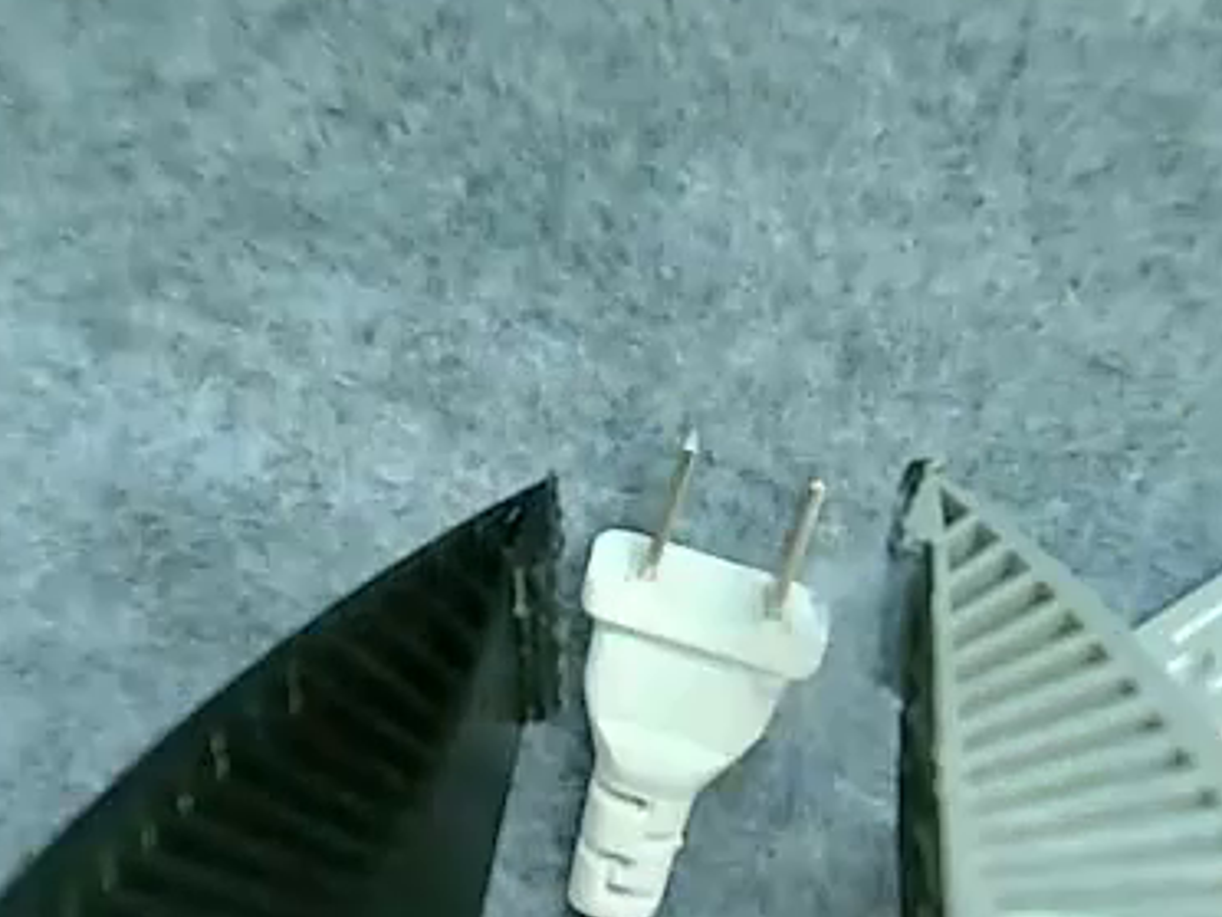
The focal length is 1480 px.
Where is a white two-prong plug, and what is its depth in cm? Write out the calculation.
Location: (698, 645)
Endpoints: (585, 677), (786, 686)
Size in the image = sqrt((786 - 585)**2 + (686 - 677)**2) = 201 px
Real size ~ 1.9 cm
Distance = focal length * real size / size in the image = 1480 * 1.9 / 201 = 14.0 cm
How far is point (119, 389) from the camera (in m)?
0.153
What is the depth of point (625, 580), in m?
0.140
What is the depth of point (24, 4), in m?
0.149
